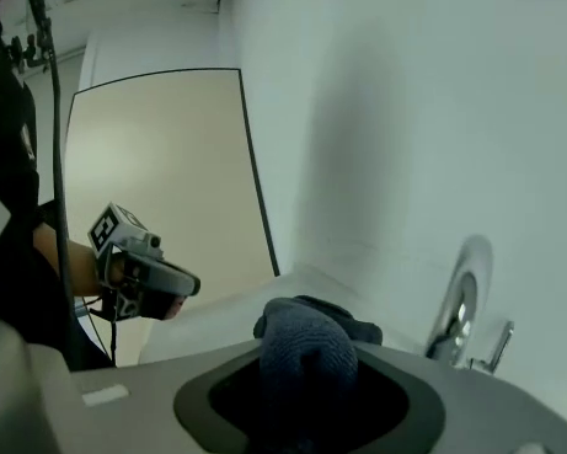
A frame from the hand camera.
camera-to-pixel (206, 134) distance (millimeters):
832
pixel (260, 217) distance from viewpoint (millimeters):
901
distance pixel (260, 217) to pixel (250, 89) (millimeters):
629
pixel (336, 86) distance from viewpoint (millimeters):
340
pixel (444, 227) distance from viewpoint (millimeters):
198
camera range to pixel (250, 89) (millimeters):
813
